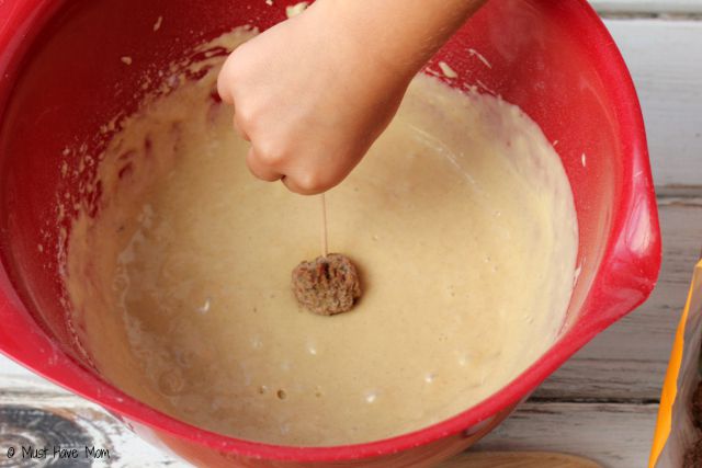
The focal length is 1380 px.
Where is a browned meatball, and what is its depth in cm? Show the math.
Location: (327, 284)
Edges: (293, 284), (360, 285)
Size in the image = √((360 − 293)² + (285 − 284)²) = 67 px
Actual size ≈ 2.6 cm
Depth = focal length × actual size / size in the image = 1380 × 2.6 / 67 = 53.6 cm
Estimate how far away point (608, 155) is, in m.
0.485
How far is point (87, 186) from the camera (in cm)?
54.2
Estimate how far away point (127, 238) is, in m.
0.564
